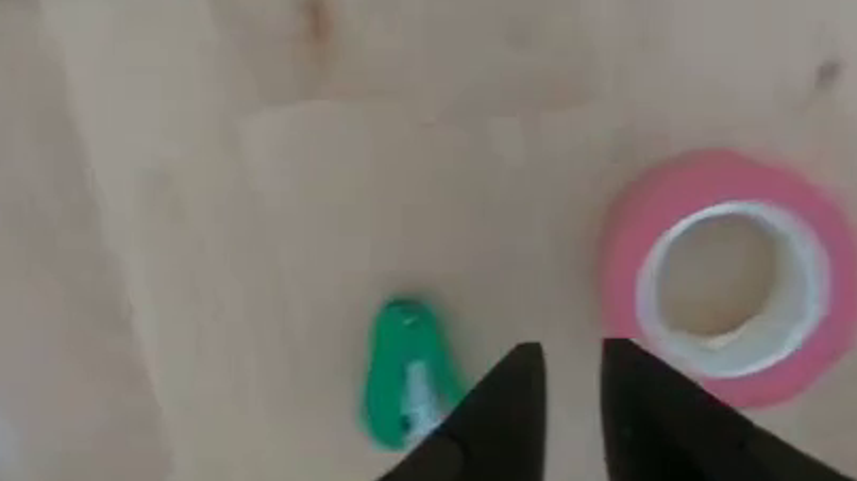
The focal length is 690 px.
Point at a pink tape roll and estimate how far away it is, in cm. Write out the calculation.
Location: (766, 360)
Opposite edges: (618, 204), (852, 342)
Span in the image = √((852 − 618)² + (342 − 204)²) = 272 px
Actual span ≈ 6.9 cm
Depth = focal length × actual span ÷ span in the image = 690 × 6.9 ÷ 272 = 17.5 cm
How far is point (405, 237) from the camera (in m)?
0.188
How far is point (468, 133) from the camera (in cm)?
18.1
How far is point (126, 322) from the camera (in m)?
0.199
